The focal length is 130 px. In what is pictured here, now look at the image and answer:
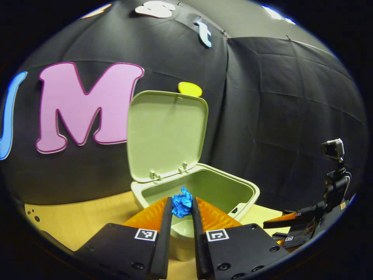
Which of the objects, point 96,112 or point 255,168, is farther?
point 255,168

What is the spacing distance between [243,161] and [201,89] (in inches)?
21.65

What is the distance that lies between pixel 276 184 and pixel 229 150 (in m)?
0.546

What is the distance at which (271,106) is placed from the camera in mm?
613

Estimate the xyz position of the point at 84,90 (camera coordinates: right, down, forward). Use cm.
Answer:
(-29.9, -17.0, 24.6)

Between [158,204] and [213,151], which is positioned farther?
[213,151]

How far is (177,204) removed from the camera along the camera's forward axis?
0.404 ft

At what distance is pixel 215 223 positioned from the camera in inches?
3.01

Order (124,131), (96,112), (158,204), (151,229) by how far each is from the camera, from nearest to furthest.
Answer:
(151,229) < (158,204) < (96,112) < (124,131)

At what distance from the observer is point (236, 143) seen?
70.9 cm

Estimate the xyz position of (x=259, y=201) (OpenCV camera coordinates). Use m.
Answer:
(0.611, 0.567, 0.778)

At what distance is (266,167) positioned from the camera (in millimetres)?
733

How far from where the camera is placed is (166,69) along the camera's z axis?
401 millimetres

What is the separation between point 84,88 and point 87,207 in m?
0.527

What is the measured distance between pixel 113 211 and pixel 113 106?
0.461 meters

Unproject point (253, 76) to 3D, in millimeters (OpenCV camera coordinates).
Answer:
(429, -461, 607)

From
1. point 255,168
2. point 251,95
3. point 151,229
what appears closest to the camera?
point 151,229

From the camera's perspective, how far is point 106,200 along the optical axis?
16.23 inches

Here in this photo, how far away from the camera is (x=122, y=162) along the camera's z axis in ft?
1.339

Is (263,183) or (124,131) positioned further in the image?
(263,183)

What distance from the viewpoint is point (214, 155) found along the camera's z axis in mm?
749

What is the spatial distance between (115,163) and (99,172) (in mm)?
75

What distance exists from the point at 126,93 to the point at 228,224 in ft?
1.407
